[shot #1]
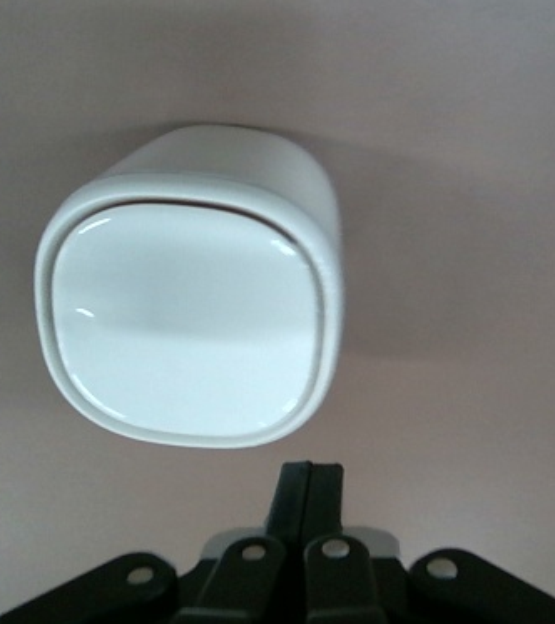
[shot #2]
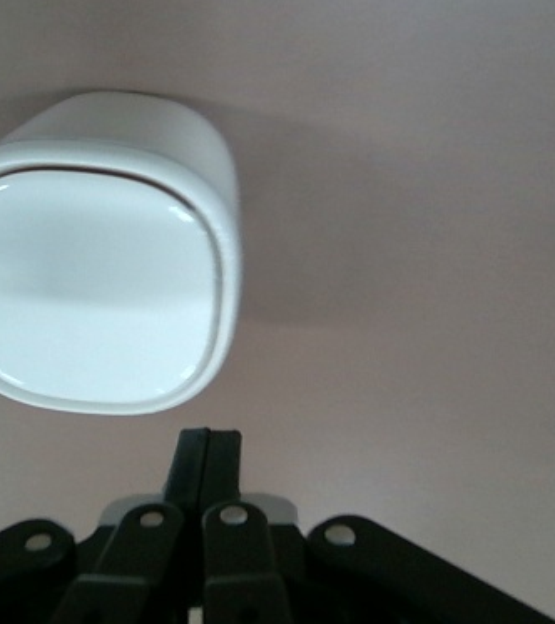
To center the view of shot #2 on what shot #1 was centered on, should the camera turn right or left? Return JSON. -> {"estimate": "left"}
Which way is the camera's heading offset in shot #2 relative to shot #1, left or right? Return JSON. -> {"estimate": "right"}
